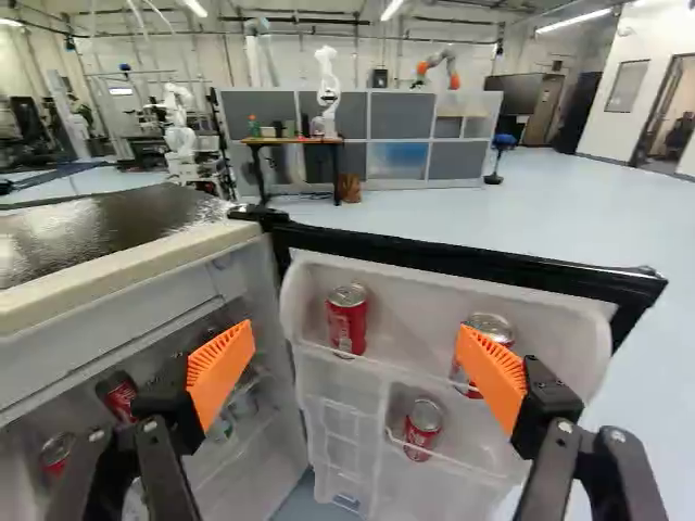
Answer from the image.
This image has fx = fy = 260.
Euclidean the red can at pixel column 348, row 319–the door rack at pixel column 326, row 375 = 0.144 m.
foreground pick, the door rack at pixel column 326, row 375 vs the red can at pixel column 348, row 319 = The red can.
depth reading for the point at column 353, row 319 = 0.362 m.
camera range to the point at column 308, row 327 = 0.414 m.
